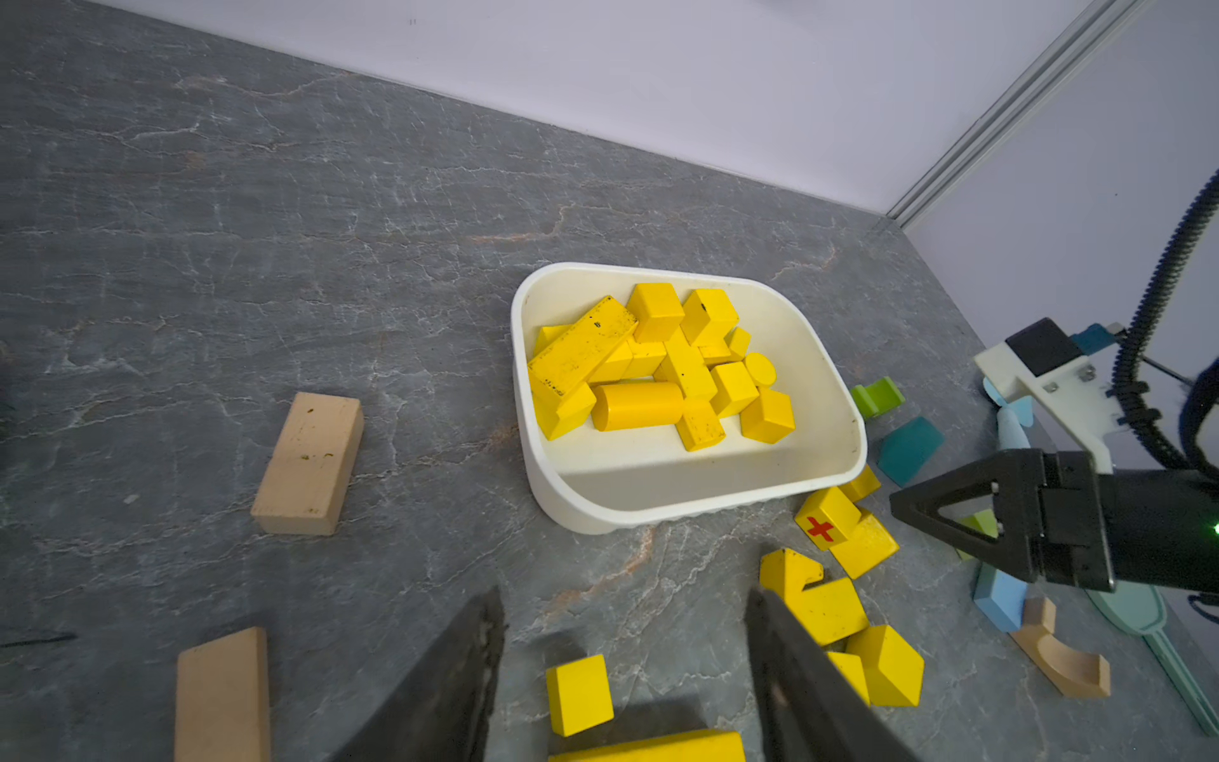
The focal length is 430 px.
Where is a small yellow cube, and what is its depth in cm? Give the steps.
Location: (578, 693)
Edges: (549, 702), (609, 691)
Apparent size = sqrt((609 - 549)^2 + (702 - 691)^2) = 61 px
Actual size ≈ 2.9 cm
Distance = focal length * actual size / apparent size = 430 * 2.9 / 61 = 20.4 cm
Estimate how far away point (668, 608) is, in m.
0.260
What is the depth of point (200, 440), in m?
0.218
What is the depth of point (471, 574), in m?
0.231
